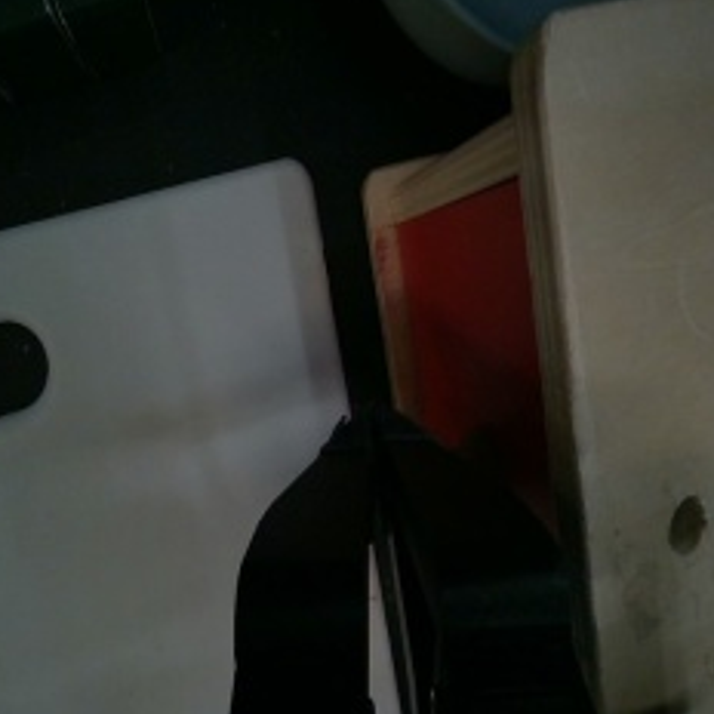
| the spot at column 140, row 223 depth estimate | 17.5cm. |
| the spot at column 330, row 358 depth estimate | 20.0cm. |
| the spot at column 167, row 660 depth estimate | 18.7cm. |
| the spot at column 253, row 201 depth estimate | 18.6cm. |
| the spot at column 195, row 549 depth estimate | 18.8cm. |
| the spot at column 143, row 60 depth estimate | 17.1cm. |
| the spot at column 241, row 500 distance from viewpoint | 19.2cm. |
